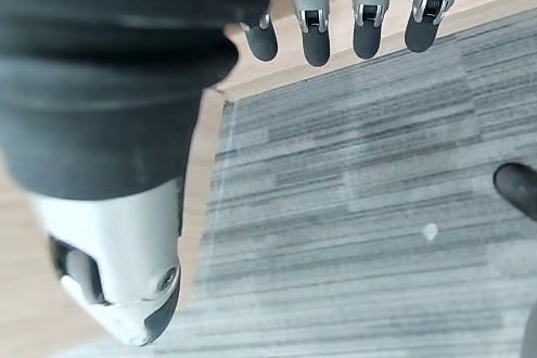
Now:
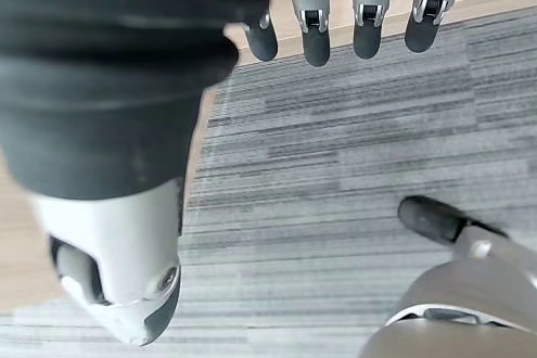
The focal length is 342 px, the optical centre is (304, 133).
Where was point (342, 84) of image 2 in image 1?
[341, 107]
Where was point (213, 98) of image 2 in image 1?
[218, 131]
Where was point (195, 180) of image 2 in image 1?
[208, 212]
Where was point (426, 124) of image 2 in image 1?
[429, 139]
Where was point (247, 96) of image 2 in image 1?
[251, 127]
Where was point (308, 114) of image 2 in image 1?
[311, 139]
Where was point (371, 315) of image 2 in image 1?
[392, 338]
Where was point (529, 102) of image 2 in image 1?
[532, 108]
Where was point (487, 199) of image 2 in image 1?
[499, 210]
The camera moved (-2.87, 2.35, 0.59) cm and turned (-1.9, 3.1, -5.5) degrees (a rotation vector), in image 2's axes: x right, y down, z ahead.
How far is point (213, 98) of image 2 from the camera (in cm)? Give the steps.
In image 1: (218, 131)
Lens distortion: small
With the camera's turn undone = (218, 131) rotated by (1.9, -3.1, 5.5) degrees = (199, 110)
Parallax in x = 199 − 213 = -14 px
Pixels from centre = 199 − 304 = -105 px
Depth = (focal length × move right − pixels from centre × move ahead) ÷ parallax = (342 × (-2.87) − (-105) × 0.59) ÷ (-14) = (-981.54 − (-61.95)) ÷ (-14) = -919.59 ÷ (-14) = 65.7 cm
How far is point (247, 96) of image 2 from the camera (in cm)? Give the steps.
In image 1: (251, 127)
Lens distortion: small
With the camera's turn undone = (251, 127) rotated by (1.9, -3.1, 5.5) degrees = (233, 110)
Parallax in x = 233 − 247 = -14 px
Pixels from centre = 233 − 304 = -71 px
Depth = (focal length × move right − pixels from centre × move ahead) ÷ parallax = (342 × (-2.87) − (-71) × 0.59) ÷ (-14) = (-981.54 − (-41.89)) ÷ (-14) = -939.65 ÷ (-14) = 67.1 cm
